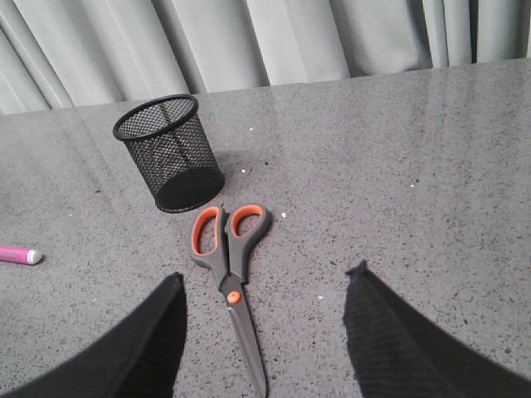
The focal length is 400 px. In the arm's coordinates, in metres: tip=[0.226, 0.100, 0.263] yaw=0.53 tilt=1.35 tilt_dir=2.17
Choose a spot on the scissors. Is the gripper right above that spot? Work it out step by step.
Scissors: at (233, 278)
Spot straight below the gripper: below the picture
Gap right in the picture ≈ -0.069 m
Gap up in the picture ≈ 0.155 m
Picture right, in the arm's axes = (cos(yaw), sin(yaw)) = (cos(0.53), sin(0.53)) = (0.863, 0.506)
Picture up, in the arm's axes = (-sin(yaw), cos(yaw)) = (-0.506, 0.863)
Move = gap right × picture right + gap up × picture up = -0.069 × (0.863, 0.506) + 0.155 × (-0.506, 0.863) = (-0.138, 0.099) m
Target = tip + move = (0.226, 0.100) + (-0.138, 0.099) = (0.088, 0.199) m
Distance to move = √((-0.138)² + 0.099²) = 0.170 m
Lined up (within 0.02 m)? 0.170 ≥ 0.02, so no
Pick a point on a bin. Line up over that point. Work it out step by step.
Bin: at (170, 152)
Spot straight below the gripper: below the picture
Gap right in the picture ≈ -0.117 m
Gap up in the picture ≈ 0.276 m
Picture right, in the arm's axes = (cos(yaw), sin(yaw)) = (cos(0.53), sin(0.53)) = (0.863, 0.506)
Picture up, in the arm's axes = (-sin(yaw), cos(yaw)) = (-0.506, 0.863)
Move = gap right × picture right + gap up × picture up = -0.117 × (0.863, 0.506) + 0.276 × (-0.506, 0.863) = (-0.241, 0.179) m
Target = tip + move = (0.226, 0.100) + (-0.241, 0.179) = (-0.015, 0.279) m
Distance to move = √((-0.241)² + 0.179²) = 0.300 m
Lined up to begin with (within 0.02 m)? 0.300 ≥ 0.02, so no
